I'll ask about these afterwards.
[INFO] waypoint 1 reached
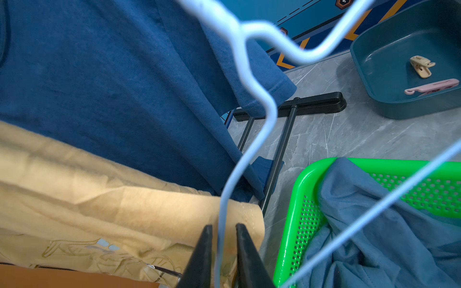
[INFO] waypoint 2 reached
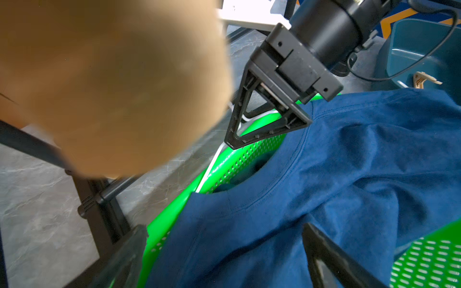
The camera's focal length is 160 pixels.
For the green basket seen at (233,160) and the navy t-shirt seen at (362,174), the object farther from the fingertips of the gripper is the navy t-shirt.
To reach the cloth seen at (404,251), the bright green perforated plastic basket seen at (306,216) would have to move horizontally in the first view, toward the right.
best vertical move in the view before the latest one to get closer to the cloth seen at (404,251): down
